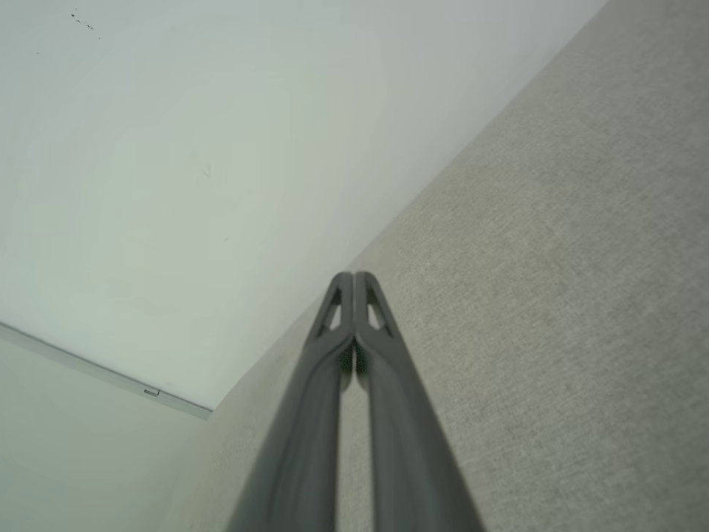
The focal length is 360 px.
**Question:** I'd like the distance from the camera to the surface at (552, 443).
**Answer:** Around 166 millimetres.

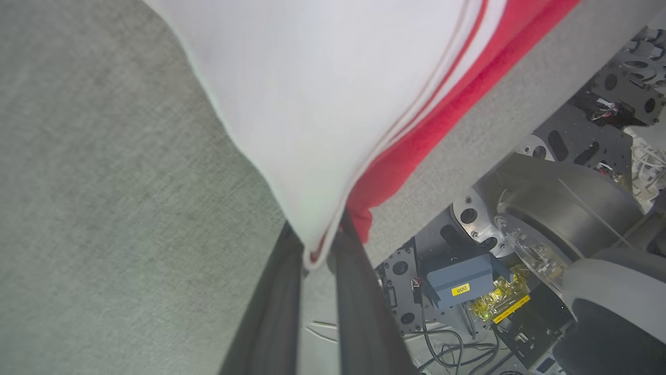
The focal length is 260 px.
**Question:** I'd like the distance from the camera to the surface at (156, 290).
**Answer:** Around 144 millimetres.

